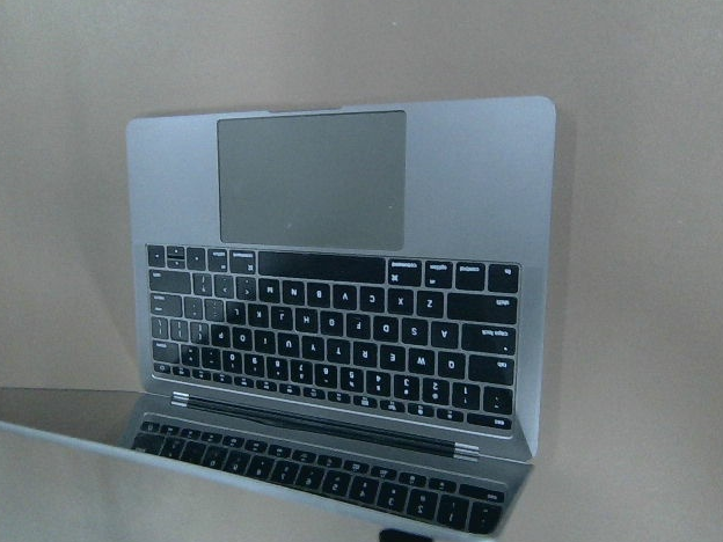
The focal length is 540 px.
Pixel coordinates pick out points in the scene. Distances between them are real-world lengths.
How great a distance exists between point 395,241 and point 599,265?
0.118 metres

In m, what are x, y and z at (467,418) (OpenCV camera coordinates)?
(0.065, 0.091, 0.332)

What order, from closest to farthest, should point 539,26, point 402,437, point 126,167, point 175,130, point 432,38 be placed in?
1. point 539,26
2. point 432,38
3. point 402,437
4. point 175,130
5. point 126,167

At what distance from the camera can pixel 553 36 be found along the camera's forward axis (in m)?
0.292

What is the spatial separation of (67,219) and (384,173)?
28.5 centimetres

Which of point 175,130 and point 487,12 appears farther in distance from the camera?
point 175,130

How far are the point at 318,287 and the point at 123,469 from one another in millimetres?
262

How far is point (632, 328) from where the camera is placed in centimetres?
29.7

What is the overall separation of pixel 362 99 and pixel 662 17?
16.8 cm

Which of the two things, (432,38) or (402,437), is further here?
(402,437)

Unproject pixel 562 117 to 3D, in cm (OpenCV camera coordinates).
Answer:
(11.1, -8.5, 29.5)

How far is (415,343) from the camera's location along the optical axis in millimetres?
338

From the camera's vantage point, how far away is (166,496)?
44.9cm

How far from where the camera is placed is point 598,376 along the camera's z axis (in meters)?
0.307

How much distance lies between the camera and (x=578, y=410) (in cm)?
31.4

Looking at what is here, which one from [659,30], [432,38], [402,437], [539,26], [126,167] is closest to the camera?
[659,30]

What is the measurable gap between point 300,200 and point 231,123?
0.246 feet

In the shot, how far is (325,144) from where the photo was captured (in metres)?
0.344

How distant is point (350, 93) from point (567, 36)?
0.129m

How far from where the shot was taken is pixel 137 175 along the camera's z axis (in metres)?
0.405

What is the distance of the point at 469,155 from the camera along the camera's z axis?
12.25 inches

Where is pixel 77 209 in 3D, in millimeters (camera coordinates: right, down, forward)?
(-235, -51, 442)
